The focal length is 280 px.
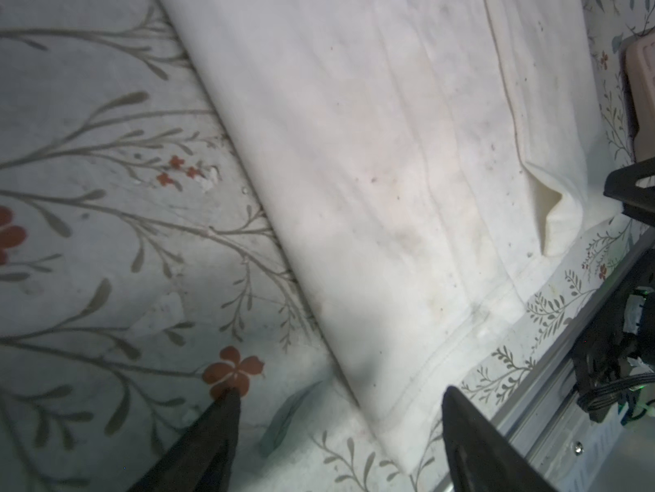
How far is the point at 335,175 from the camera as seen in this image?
112 mm

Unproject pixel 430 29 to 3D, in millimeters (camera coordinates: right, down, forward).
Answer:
(52, -101, 136)

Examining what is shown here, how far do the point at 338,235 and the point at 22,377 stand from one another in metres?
0.099

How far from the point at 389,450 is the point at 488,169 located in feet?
0.483

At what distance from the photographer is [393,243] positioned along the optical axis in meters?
0.122

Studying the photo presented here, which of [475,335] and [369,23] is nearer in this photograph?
[369,23]

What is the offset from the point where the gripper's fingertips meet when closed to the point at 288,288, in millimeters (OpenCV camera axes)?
(-18, -35, 14)

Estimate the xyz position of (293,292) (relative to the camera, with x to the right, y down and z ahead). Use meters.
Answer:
(-0.013, 0.017, 0.109)

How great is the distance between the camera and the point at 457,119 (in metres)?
0.146

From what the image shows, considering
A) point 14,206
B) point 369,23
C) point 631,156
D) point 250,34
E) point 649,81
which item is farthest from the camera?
point 631,156

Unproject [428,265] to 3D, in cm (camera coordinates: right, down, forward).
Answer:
(5.0, 0.9, 13.3)

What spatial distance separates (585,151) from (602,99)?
0.058m

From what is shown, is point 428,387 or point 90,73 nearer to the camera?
point 90,73

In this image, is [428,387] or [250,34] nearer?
[250,34]

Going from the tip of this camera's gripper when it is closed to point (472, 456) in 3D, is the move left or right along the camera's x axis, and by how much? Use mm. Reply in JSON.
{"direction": "right", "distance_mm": 35}

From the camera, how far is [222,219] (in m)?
0.097

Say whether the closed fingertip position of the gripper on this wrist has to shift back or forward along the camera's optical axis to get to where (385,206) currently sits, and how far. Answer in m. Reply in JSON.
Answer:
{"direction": "forward", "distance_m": 0.027}

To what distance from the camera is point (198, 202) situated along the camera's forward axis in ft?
0.308

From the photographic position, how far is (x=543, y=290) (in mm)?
193

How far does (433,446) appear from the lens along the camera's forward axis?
0.473 feet

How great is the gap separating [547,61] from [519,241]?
121 millimetres

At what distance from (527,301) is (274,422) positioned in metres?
0.179

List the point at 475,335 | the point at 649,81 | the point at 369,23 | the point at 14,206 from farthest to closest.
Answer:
the point at 649,81 → the point at 475,335 → the point at 369,23 → the point at 14,206

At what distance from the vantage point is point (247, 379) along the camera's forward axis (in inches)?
4.01

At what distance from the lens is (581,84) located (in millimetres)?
209

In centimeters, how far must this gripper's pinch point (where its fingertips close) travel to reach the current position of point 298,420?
2.7

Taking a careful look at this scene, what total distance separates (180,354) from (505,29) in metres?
0.232
